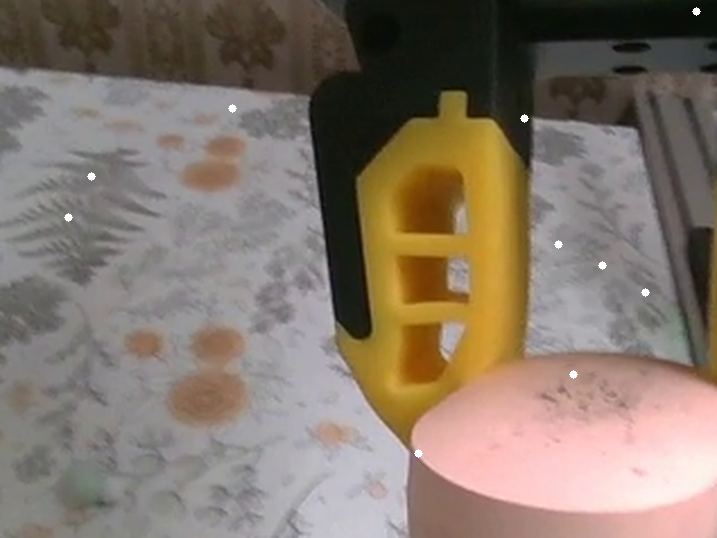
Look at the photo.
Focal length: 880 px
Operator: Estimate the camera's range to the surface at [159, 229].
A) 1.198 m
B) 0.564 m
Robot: B)
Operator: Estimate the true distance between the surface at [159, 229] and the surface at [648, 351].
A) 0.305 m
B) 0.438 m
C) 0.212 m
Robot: A)
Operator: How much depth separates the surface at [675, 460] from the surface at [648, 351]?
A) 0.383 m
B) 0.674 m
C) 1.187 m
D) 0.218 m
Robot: A)
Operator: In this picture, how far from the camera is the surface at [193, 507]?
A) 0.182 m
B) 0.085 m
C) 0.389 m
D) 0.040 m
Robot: C)
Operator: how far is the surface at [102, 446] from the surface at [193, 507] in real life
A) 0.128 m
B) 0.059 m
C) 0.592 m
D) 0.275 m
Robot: B)
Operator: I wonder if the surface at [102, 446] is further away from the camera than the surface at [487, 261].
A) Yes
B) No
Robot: A)
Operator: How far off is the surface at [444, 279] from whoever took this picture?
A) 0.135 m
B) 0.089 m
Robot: A)
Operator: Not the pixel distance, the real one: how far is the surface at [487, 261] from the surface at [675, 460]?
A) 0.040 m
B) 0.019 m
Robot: A)
